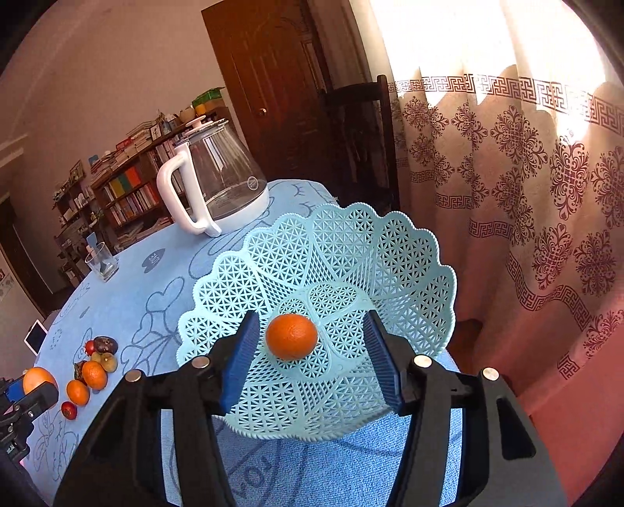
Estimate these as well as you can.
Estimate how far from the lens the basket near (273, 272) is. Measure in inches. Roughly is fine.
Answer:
about 10 inches
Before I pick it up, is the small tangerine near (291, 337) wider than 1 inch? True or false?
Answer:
true
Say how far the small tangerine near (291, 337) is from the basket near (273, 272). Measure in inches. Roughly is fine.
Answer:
about 4 inches
